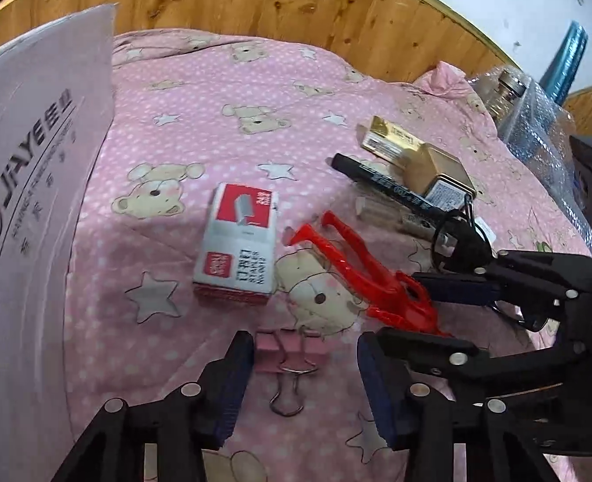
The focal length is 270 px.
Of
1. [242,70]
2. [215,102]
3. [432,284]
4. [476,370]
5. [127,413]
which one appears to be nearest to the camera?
[127,413]

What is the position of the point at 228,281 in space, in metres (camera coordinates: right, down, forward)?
(-0.031, 0.018, 0.120)

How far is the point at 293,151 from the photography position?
22.2cm

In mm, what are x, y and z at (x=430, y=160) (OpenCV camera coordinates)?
(111, -70, 200)

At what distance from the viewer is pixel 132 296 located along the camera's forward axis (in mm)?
118

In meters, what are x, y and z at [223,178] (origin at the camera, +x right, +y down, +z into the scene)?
(-0.051, -0.045, 0.182)

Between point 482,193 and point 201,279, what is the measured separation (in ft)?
1.130

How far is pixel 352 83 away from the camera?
37.1 centimetres

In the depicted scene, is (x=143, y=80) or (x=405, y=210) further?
(x=143, y=80)

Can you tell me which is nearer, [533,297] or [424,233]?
[533,297]

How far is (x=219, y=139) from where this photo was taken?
0.693 ft

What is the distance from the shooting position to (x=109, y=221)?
14.1 cm

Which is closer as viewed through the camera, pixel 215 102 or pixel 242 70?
pixel 215 102

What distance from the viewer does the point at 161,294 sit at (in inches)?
4.85

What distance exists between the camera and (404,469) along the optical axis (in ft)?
0.302

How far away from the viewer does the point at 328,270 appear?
157 millimetres

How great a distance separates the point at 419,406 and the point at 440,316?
0.111 meters

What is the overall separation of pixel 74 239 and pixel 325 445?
0.183 m

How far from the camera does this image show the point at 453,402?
0.063 metres

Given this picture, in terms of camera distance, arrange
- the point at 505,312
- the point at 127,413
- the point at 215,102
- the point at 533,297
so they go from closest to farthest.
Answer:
1. the point at 127,413
2. the point at 533,297
3. the point at 505,312
4. the point at 215,102

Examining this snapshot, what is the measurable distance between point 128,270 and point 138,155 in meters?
0.107

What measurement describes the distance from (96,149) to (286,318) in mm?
197

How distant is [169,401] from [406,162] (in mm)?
262
